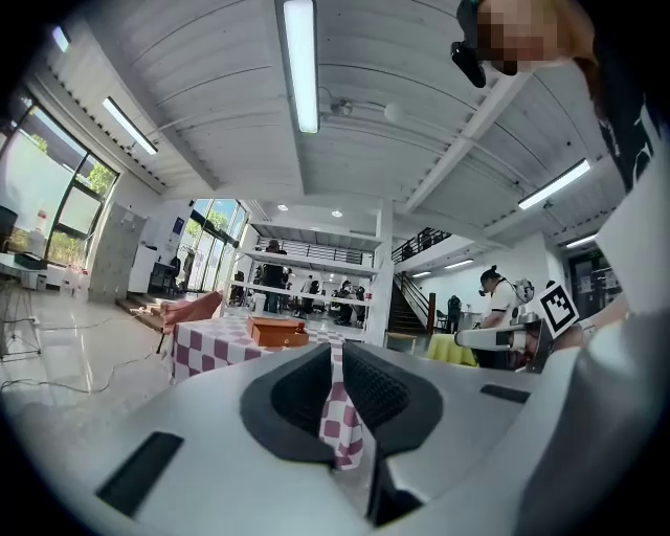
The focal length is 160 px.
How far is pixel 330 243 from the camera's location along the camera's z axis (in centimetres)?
249.2

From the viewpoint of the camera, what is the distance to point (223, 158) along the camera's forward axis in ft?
6.488

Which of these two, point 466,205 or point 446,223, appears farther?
point 446,223

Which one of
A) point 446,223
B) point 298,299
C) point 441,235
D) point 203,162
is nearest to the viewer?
point 203,162

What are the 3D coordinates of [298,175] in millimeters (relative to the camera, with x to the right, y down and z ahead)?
(-555, -1397, 2159)

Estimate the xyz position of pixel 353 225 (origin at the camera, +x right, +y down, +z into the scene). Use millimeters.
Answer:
(828, -1981, 7260)

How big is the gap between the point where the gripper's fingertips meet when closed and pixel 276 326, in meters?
0.743

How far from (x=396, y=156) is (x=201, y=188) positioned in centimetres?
373.3

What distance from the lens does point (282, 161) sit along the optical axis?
83.47 inches

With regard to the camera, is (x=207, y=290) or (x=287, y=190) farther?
(x=207, y=290)

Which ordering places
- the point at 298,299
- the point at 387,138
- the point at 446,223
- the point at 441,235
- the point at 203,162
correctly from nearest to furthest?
the point at 387,138 < the point at 203,162 < the point at 446,223 < the point at 298,299 < the point at 441,235

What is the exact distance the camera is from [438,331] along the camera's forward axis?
497.5 cm

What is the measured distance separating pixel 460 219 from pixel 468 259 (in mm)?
2263

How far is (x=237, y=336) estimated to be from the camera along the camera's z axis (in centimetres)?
61.4

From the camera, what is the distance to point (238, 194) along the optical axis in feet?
8.697

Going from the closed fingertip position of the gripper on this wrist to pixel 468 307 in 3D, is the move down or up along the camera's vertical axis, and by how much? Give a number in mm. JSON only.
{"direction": "down", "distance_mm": 1223}

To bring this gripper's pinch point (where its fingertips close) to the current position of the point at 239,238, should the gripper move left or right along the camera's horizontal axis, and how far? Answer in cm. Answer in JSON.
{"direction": "left", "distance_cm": 128.9}

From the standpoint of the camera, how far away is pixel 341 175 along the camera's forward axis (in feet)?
7.633

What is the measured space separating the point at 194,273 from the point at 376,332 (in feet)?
19.407

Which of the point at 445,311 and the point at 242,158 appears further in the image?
the point at 445,311

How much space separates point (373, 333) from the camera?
2.186m

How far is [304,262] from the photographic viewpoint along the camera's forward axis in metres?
2.025

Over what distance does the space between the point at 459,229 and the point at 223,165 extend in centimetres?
479.0

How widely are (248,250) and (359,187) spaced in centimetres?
204.8

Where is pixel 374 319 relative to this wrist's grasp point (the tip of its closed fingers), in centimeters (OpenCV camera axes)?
(56.9, 73.1, 215.7)

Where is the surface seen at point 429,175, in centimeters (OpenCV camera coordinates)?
(137.2, -135.0, 191.8)

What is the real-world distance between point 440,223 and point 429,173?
126.1cm
